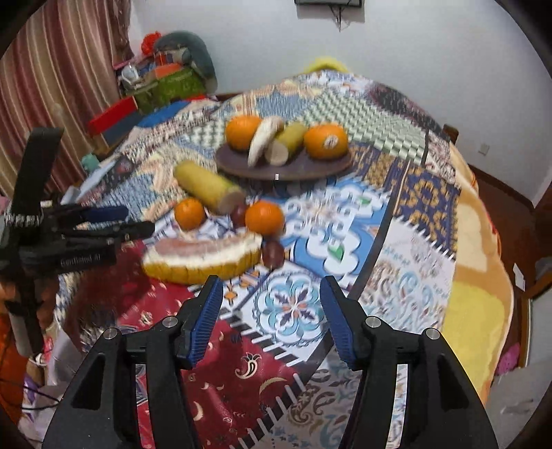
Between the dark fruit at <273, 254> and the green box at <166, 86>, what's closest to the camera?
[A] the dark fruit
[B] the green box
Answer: [A]
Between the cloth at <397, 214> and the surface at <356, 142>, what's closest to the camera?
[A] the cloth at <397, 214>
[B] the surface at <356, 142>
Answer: [A]
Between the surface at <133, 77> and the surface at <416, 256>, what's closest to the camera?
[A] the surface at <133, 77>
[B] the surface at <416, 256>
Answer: [B]
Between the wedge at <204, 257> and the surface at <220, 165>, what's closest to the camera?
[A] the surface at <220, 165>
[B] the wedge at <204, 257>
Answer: [B]
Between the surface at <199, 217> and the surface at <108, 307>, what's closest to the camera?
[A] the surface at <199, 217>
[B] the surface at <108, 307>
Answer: [B]
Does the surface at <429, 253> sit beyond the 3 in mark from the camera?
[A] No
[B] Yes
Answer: [B]
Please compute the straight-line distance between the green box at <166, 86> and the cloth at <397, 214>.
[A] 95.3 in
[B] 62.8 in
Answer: [B]
